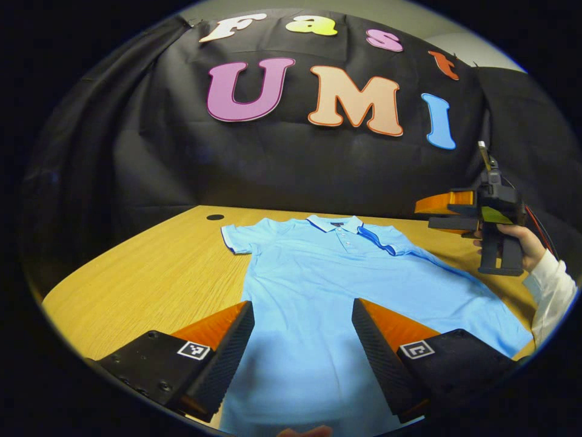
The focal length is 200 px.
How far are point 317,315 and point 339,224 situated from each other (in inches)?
14.91

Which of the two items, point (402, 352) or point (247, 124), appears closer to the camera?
point (402, 352)

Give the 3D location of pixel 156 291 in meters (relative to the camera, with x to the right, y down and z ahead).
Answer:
(-0.192, 0.113, 0.208)

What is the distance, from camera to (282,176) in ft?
2.04

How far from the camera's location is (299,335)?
6.52 inches

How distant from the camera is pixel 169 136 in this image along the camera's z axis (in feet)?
1.84

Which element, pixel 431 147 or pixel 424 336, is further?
pixel 431 147

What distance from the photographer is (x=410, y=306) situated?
7.59 inches

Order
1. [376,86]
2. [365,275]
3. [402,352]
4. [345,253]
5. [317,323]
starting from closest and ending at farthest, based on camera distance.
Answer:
[402,352] → [317,323] → [365,275] → [345,253] → [376,86]

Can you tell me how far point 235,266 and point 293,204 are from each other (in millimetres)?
393

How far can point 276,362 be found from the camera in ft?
0.43

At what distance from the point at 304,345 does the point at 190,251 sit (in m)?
0.29

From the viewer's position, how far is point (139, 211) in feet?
2.02

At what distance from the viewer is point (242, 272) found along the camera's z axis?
0.29m

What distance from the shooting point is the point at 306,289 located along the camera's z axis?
249 mm

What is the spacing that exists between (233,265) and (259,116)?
521 mm

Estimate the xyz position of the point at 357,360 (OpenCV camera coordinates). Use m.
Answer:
(0.059, 0.150, 0.126)

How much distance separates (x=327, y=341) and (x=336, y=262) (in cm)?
18.1

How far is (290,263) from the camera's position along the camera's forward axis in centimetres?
31.7

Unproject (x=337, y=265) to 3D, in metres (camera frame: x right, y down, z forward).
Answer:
(0.077, 0.090, 0.311)

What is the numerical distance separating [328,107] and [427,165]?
429 millimetres

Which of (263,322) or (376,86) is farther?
(376,86)

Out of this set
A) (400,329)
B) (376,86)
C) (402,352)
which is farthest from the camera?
(376,86)
